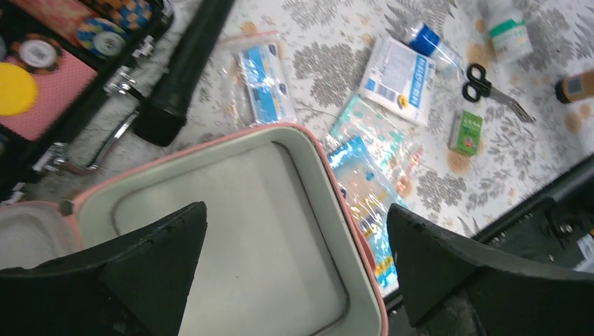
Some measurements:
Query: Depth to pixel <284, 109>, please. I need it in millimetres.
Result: about 368 millimetres
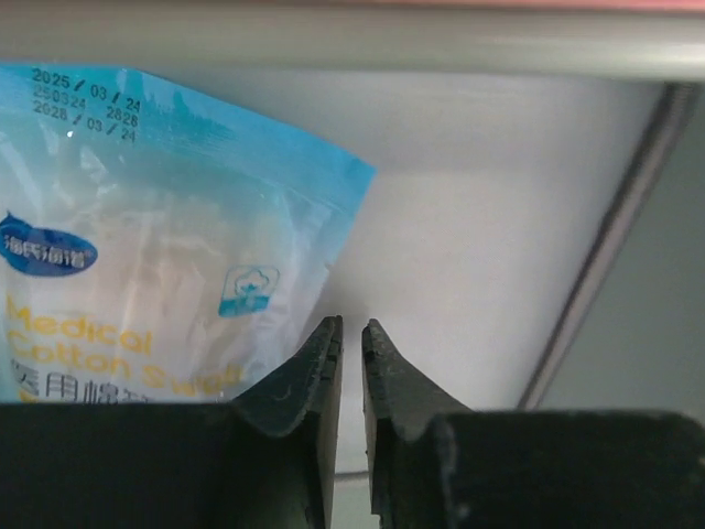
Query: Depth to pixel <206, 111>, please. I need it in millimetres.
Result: about 100 millimetres
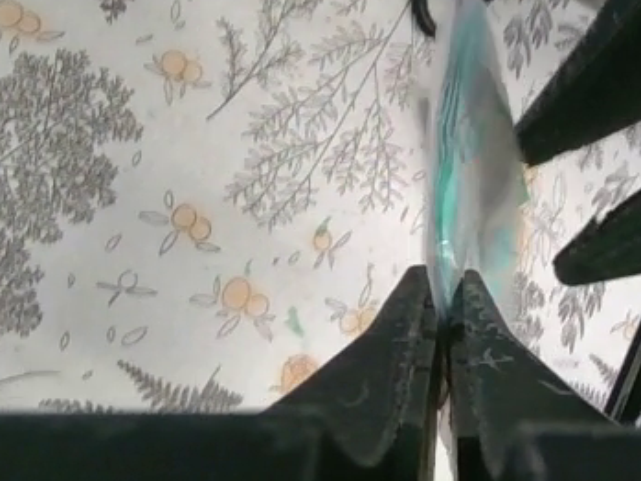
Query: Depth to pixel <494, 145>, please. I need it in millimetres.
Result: about 168 millimetres
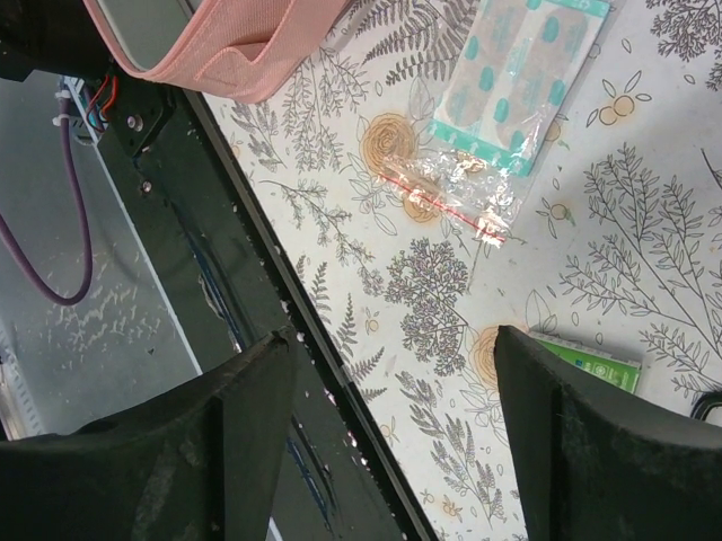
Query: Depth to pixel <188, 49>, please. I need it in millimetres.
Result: about 284 millimetres
